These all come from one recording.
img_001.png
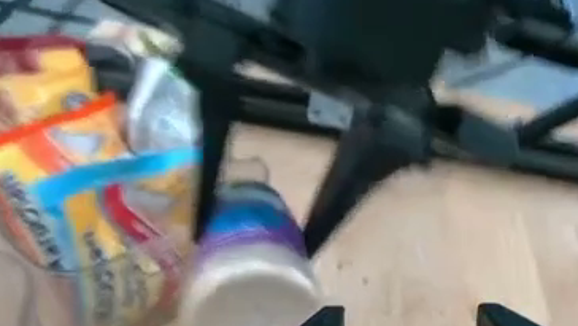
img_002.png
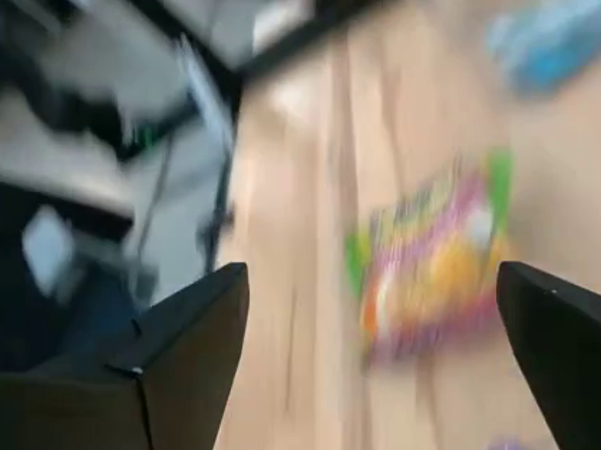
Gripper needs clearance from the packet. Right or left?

left

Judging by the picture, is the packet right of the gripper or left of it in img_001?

left

